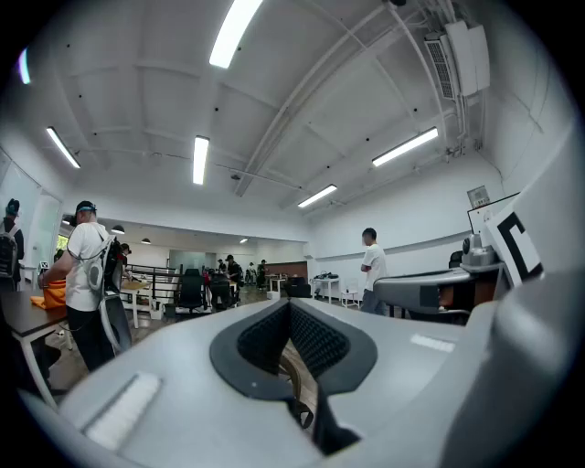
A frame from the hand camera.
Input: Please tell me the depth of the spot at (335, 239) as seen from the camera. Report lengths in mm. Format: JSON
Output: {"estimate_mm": 4527}
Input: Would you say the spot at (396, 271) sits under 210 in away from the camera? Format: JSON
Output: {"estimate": true}
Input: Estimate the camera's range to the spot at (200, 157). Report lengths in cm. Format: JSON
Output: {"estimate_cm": 170.2}
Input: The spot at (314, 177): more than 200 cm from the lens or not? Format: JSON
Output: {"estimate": true}
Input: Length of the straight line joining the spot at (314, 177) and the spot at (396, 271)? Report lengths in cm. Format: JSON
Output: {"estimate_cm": 328.0}
